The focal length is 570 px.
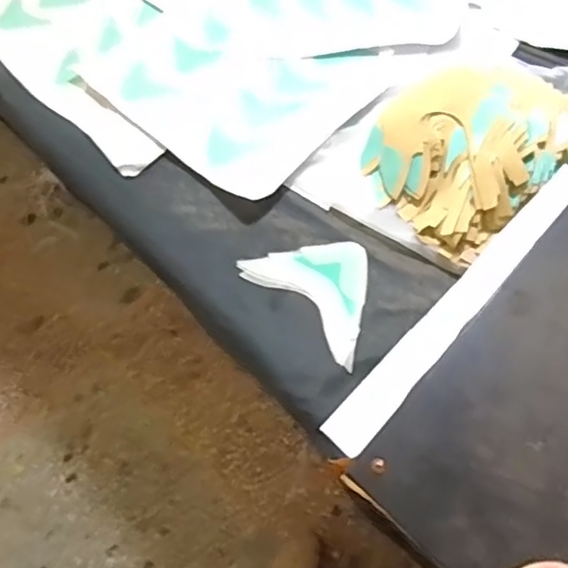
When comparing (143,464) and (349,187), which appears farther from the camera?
(143,464)

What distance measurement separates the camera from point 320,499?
1339 mm

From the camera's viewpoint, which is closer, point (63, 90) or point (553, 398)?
point (553, 398)

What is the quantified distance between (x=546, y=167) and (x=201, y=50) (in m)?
0.58

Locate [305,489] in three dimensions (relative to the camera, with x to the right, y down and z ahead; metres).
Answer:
(0.055, 0.464, 1.364)

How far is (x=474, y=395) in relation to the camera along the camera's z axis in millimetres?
483

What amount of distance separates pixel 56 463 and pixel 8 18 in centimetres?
101.6

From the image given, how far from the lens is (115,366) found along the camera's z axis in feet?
5.20

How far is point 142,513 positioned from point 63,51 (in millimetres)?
1030

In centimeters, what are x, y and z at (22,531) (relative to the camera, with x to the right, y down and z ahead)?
(-58.6, 55.6, 145.5)

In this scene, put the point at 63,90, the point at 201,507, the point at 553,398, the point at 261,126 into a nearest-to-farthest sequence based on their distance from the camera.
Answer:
the point at 553,398
the point at 261,126
the point at 63,90
the point at 201,507

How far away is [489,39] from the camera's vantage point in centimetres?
80.5

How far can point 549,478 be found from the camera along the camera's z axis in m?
0.45

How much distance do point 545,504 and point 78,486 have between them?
1.27 m

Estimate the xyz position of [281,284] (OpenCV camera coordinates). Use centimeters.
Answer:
(-0.1, -0.1, 73.8)

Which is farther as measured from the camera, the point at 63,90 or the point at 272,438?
the point at 272,438

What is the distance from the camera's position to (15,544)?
4.733ft

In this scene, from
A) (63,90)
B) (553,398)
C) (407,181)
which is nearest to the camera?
(553,398)

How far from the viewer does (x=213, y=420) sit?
4.885 ft

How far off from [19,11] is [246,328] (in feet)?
2.40

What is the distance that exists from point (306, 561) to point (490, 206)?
0.94m

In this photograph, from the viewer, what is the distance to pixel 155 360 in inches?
61.46

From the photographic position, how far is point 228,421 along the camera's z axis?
4.856 ft
